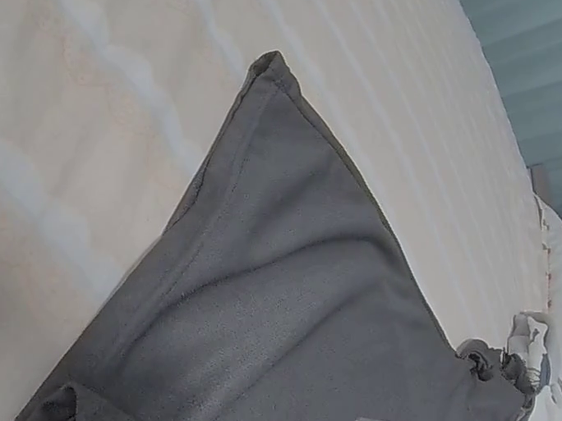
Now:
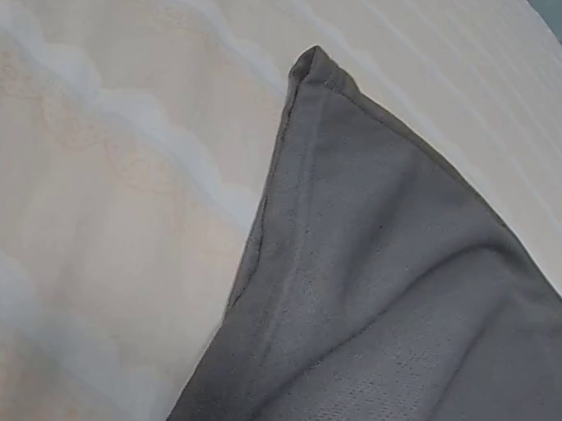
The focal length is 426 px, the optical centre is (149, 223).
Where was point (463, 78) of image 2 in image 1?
[394, 105]
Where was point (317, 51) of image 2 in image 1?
[276, 55]
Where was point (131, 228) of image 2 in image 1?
[112, 153]
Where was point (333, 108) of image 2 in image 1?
[276, 103]
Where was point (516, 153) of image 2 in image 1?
[420, 178]
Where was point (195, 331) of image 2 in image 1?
[142, 238]
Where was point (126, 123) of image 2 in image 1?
[122, 75]
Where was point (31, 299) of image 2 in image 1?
[36, 187]
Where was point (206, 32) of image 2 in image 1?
[195, 17]
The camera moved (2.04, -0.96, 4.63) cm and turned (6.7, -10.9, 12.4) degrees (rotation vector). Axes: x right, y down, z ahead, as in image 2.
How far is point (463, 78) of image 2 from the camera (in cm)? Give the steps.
In image 1: (394, 105)
Lens distortion: too large to triangulate
Estimated depth ≈ 30.6 cm
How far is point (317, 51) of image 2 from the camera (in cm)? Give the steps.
In image 1: (276, 55)
Lens distortion: too large to triangulate
Estimated depth ≈ 20.1 cm
